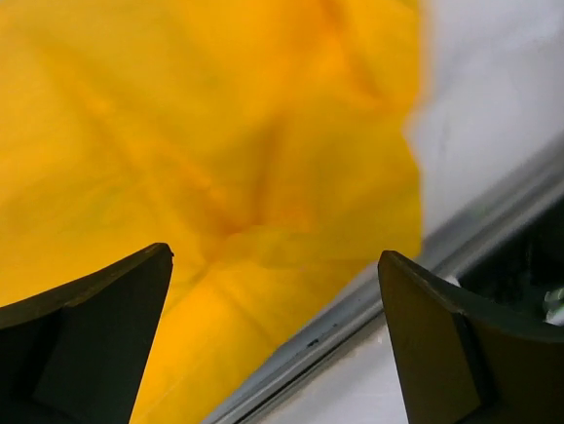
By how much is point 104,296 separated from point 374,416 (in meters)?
0.344

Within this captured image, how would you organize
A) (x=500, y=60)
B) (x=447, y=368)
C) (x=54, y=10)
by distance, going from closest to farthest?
1. (x=447, y=368)
2. (x=54, y=10)
3. (x=500, y=60)

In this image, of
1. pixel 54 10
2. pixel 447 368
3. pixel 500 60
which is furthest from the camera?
pixel 500 60

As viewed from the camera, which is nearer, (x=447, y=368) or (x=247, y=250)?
(x=447, y=368)

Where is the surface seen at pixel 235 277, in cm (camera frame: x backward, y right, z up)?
(-32.6, -4.0, -5.5)

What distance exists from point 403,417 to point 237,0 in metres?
0.408

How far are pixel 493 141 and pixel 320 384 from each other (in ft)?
0.955

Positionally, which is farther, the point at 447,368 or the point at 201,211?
the point at 201,211

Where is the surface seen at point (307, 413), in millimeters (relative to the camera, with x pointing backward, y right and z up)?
(-348, 23, -185)

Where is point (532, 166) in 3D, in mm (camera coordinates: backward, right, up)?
(-392, 262, 48)

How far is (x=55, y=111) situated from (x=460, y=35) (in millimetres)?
361

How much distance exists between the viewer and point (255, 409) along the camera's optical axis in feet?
1.115

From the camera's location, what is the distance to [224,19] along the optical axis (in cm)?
30.4

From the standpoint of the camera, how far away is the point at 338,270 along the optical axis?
34.6 cm

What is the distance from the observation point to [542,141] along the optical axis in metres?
0.393

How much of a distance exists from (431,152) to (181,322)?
0.901ft

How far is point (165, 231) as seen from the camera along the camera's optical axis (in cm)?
30.5

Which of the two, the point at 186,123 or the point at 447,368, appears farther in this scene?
the point at 186,123

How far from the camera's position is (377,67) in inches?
13.49

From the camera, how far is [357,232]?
1.105ft

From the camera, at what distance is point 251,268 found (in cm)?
32.9

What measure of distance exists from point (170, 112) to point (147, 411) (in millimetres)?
247

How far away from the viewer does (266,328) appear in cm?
33.6
